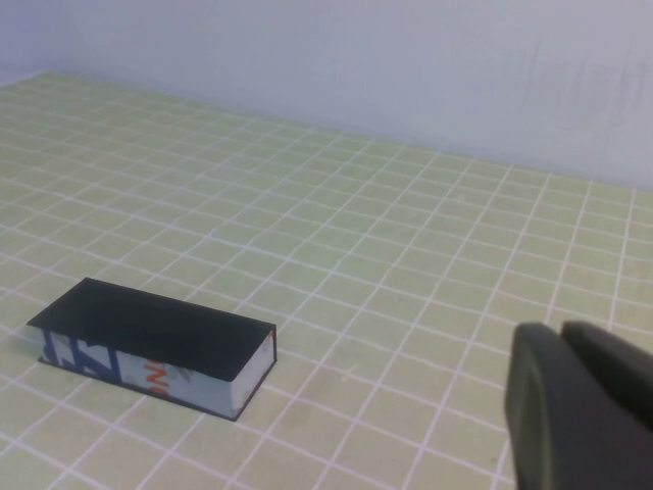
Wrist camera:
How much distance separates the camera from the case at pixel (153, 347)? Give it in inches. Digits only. 17.3
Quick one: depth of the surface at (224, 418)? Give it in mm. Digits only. 449
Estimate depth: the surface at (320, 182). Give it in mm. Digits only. 802
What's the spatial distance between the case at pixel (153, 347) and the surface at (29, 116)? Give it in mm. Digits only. 710
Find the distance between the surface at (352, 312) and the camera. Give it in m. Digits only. 0.563
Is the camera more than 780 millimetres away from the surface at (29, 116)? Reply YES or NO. YES
